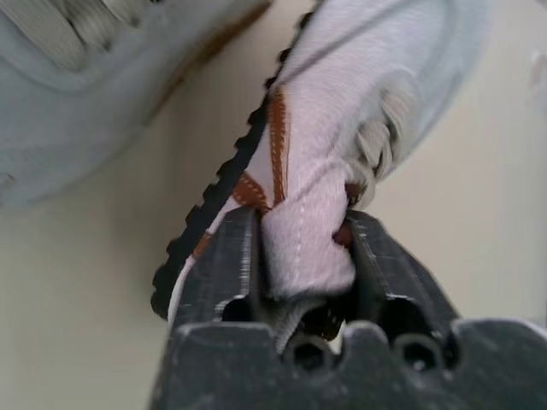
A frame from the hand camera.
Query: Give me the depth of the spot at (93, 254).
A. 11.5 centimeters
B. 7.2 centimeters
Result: A.
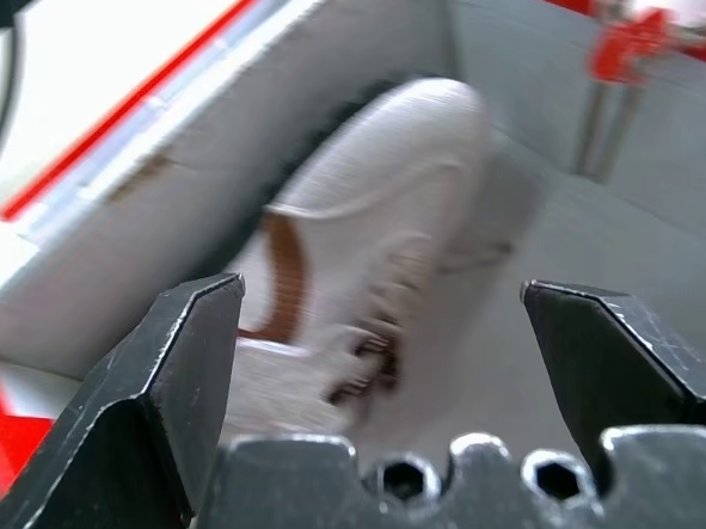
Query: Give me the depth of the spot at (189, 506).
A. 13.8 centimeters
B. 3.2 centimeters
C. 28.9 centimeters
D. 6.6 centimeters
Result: D.
